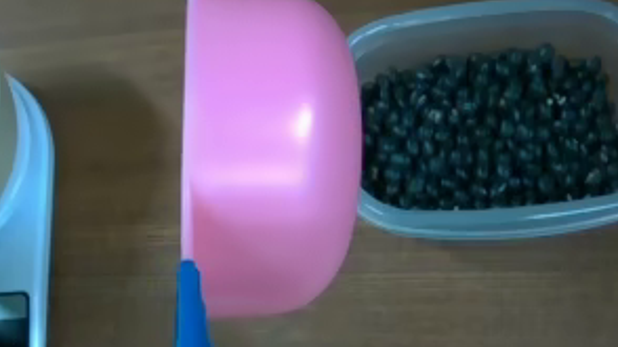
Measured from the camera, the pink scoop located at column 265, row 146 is 111mm away.
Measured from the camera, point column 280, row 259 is 116mm away.
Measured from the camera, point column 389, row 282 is 391mm away.
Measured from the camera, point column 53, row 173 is 424mm away.
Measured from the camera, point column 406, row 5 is 453mm away.
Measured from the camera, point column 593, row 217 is 328mm away.
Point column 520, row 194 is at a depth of 352mm.
